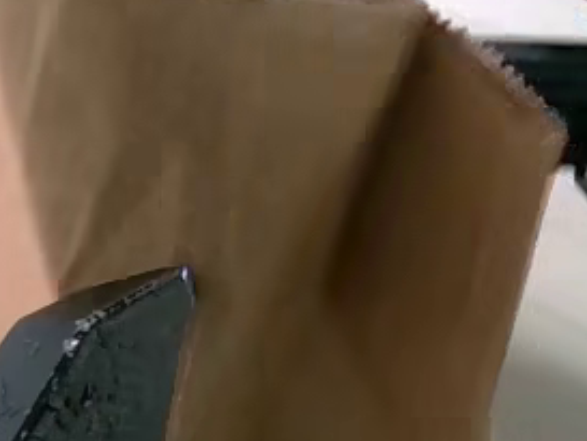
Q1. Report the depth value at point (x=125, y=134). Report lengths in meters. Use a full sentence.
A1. Point (x=125, y=134) is at a depth of 0.097m.

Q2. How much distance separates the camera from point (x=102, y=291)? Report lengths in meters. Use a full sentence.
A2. The estimated depth of point (x=102, y=291) from the camera is 0.090m.

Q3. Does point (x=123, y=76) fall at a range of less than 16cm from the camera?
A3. Yes.

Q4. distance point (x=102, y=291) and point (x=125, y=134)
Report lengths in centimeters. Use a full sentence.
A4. The distance of point (x=102, y=291) from point (x=125, y=134) is about 1.8cm.

